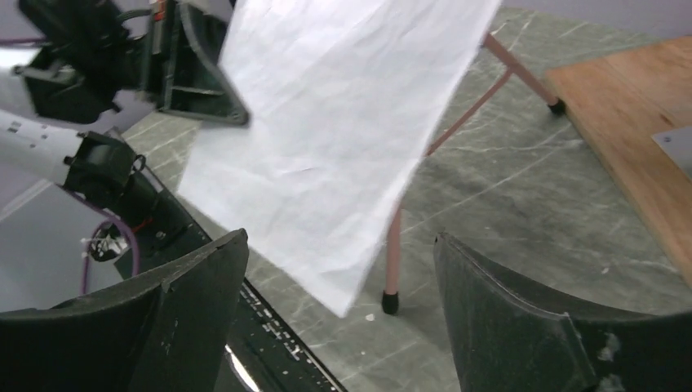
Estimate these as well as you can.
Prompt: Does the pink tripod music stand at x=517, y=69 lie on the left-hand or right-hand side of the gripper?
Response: Right.

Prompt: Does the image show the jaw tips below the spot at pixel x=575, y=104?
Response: Yes.

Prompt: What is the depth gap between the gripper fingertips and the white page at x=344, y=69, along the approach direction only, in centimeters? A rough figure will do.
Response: 16 centimeters.

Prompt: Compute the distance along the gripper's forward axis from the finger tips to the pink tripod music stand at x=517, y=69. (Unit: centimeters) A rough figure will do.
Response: 31 centimeters.

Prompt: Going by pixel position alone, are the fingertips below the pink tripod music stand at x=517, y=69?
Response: Yes.

